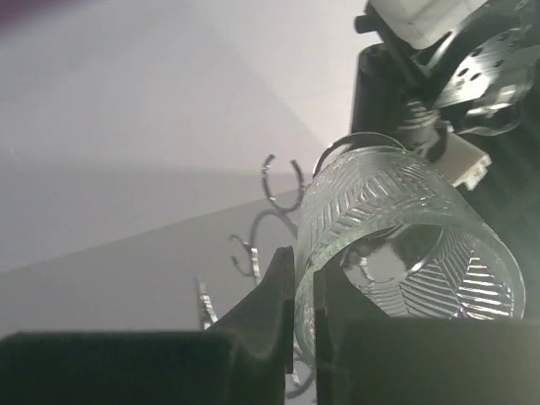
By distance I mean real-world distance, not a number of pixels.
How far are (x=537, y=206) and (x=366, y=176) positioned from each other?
2.14 m

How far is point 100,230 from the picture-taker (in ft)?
2.69

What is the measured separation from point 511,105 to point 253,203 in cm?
72.1

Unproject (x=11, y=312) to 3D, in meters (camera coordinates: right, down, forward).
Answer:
(-0.445, 0.190, 0.780)

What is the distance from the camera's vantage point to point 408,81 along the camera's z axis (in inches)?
9.34

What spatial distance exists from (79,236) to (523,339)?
33.85 inches

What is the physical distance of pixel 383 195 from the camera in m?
0.12

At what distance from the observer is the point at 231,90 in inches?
25.61

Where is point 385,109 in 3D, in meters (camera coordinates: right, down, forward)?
(0.070, -0.057, 0.254)

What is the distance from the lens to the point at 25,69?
497 mm

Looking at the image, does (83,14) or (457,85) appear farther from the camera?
(83,14)

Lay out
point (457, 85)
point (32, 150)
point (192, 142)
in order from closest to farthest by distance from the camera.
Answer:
point (457, 85), point (32, 150), point (192, 142)

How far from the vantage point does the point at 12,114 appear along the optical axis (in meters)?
0.54

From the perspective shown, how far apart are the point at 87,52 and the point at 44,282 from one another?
0.48 metres

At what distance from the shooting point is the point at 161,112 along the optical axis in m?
0.63

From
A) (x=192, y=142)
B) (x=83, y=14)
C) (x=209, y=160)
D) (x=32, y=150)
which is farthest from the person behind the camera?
(x=209, y=160)

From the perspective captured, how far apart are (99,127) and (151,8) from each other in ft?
0.63

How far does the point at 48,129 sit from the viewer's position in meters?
0.58

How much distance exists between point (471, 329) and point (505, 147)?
2246 millimetres

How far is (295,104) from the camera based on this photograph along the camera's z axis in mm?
736

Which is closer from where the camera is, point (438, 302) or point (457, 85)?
point (438, 302)

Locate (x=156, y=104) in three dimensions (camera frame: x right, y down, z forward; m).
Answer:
(-0.157, -0.137, 0.615)

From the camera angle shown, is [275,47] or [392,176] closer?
[392,176]
